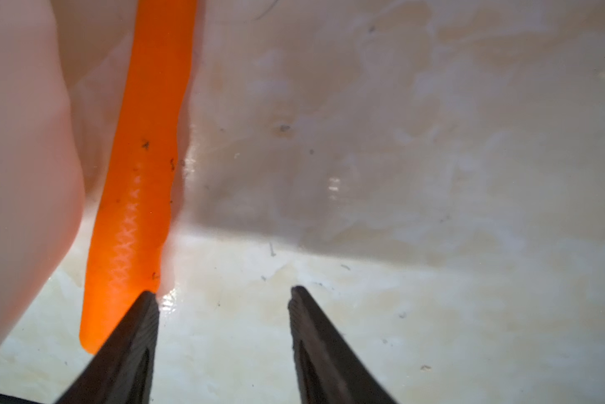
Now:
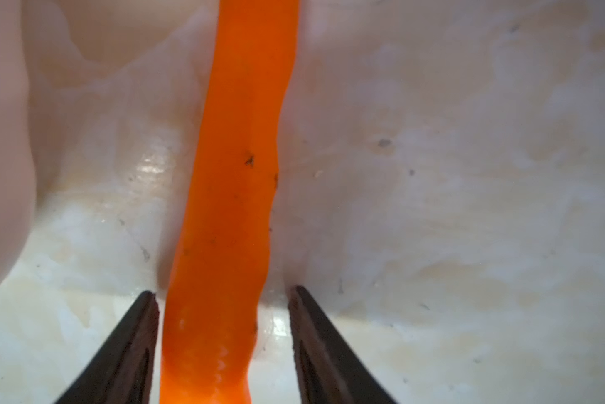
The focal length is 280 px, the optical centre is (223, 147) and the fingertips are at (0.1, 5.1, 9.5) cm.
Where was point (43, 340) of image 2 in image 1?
[50, 299]
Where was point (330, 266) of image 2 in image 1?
[260, 232]
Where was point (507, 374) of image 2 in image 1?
[431, 327]
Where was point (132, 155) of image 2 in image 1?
[91, 148]
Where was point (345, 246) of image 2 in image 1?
[269, 215]
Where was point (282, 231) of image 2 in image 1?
[214, 205]
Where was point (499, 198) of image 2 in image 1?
[389, 170]
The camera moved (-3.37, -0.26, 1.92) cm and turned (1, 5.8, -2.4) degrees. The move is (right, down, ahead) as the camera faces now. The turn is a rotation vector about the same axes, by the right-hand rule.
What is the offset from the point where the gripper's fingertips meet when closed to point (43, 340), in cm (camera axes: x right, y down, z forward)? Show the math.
In image 1: (50, 299)
Lens distortion: small
Without the rotation = (50, 299) rotated by (-1, -5.8, 2.4) degrees = (-1, 308)
Disparity in x = -1 - 43 = -44 px
Pixels from centre = -1 - 223 = -224 px
Depth = (focal length * move right - pixels from centre * move ahead) / disparity = (280 * (-3.37) - (-224) * 1.92) / (-44) = (-943.6 - (-430.08)) / (-44) = -513.52 / (-44) = 11.7 cm
Right of the camera ≈ -7.6 cm
Down from the camera ≈ 7.5 cm
Offset = (right, down, depth) - fingertips = (-7.6, 7.5, 11.7) - (0.1, 5.1, 9.5) = (-7.7, 2.4, 2.2) cm
Between the fingers? no
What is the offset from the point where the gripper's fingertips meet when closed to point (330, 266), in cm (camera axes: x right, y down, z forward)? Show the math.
In image 1: (260, 232)
Lens distortion: small
Without the rotation = (260, 232) rotated by (-1, -5.8, 2.4) degrees = (228, 238)
Disparity in x = 228 - 330 = -102 px
Pixels from centre = 228 - 223 = 5 px
Depth = (focal length * move right - pixels from centre * move ahead) / disparity = (280 * (-3.37) - 5 * 1.92) / (-102) = (-943.6 - 9.6) / (-102) = -953.2 / (-102) = 9.3 cm
Right of the camera ≈ 3.6 cm
Down from the camera ≈ 3.7 cm
Offset = (right, down, depth) - fingertips = (3.6, 3.7, 9.3) - (0.1, 5.1, 9.5) = (3.5, -1.4, -0.2) cm
Between the fingers? maybe
